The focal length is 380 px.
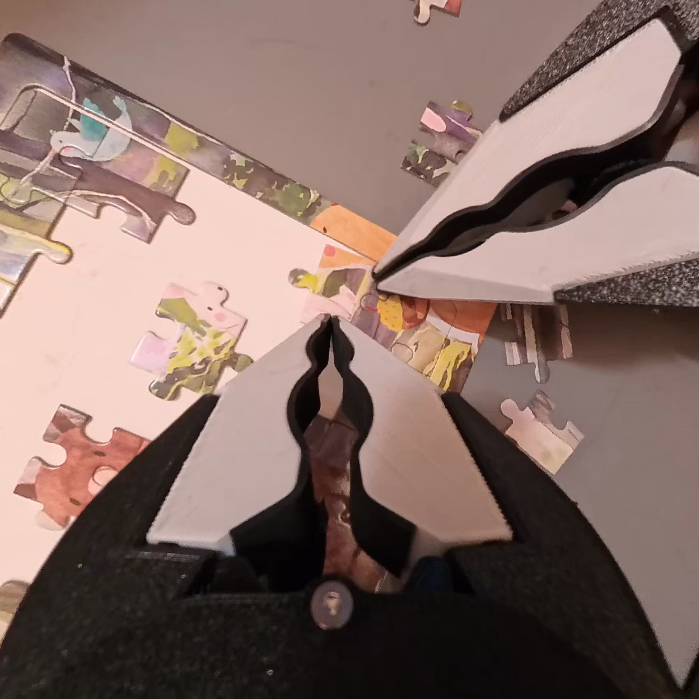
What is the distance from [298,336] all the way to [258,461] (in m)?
0.050

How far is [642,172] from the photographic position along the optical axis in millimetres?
102

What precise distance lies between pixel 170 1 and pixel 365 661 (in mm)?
218

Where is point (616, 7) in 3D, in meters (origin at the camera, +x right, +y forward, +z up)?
(0.071, 0.107, 0.091)

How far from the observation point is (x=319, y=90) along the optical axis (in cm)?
16.4

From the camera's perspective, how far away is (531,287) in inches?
4.60

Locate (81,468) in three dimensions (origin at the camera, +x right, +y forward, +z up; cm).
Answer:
(-9.8, 13.5, -4.3)

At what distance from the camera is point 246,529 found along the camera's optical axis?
64 mm

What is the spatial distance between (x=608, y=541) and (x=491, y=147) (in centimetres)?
18.0

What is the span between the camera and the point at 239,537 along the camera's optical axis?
0.063 m

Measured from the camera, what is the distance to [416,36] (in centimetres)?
17.5

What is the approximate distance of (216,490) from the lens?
0.070m

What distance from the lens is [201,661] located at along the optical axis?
45 millimetres

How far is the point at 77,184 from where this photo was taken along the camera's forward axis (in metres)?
0.141

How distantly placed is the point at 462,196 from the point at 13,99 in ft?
0.543

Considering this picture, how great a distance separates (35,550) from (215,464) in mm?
111

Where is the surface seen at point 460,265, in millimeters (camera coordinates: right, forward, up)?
(36, 128, 27)

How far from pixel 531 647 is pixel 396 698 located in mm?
18

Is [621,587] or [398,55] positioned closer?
[621,587]
